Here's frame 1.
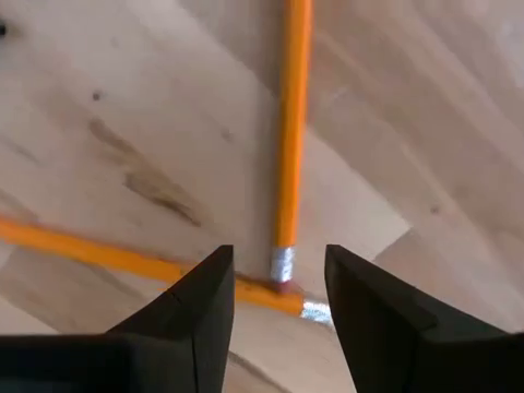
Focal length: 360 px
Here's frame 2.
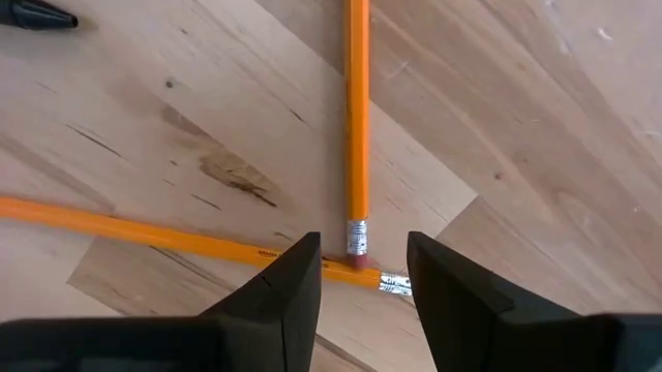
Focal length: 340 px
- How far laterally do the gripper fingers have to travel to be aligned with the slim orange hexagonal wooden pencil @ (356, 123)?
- 4 mm left.
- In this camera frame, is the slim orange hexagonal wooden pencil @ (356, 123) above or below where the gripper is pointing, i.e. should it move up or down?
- Up.
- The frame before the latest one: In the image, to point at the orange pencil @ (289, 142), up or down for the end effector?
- Up.
